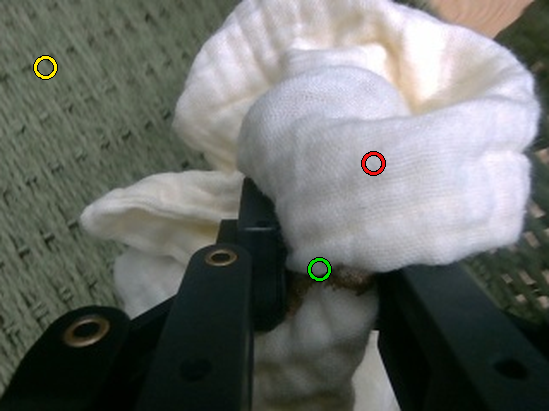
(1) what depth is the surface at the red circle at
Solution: It's about 7.1 centimetres away.
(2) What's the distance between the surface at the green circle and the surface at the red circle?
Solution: Close to 2.4 centimetres.
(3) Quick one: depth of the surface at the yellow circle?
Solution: It's roughly 16.7 centimetres from the lens.
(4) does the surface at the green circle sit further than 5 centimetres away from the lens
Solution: yes
